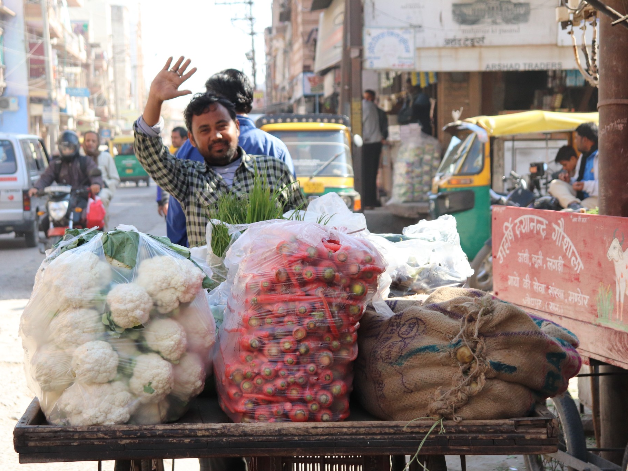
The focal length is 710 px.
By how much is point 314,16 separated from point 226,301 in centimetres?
3075

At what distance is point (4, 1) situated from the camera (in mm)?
40732

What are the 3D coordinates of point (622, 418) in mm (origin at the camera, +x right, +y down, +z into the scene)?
(1569, 931, 3653)

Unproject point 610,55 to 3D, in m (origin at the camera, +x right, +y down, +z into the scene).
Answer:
(1.48, -0.90, 3.60)

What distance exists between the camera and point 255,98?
2207 inches

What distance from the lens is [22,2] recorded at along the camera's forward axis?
134ft

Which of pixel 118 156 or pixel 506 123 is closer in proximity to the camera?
pixel 506 123

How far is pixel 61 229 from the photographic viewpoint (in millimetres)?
9679

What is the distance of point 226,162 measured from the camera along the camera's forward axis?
3.27 metres

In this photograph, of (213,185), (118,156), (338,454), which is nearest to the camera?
(338,454)

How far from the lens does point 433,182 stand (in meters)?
9.85

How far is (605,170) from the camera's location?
144 inches

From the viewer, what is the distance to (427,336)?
196 centimetres

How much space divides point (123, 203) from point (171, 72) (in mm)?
22156

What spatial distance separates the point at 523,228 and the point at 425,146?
9.66 m

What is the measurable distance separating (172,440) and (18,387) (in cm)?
411

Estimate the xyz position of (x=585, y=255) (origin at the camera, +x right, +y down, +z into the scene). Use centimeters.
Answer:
(126, 9, 333)

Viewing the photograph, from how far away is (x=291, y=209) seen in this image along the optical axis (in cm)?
301

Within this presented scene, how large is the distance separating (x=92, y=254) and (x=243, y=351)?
49cm

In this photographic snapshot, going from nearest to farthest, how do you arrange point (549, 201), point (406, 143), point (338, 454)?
point (338, 454), point (549, 201), point (406, 143)

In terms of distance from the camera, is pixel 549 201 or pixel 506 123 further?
pixel 506 123

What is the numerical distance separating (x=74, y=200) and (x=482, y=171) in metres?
5.45

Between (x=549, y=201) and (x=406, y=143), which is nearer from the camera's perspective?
(x=549, y=201)
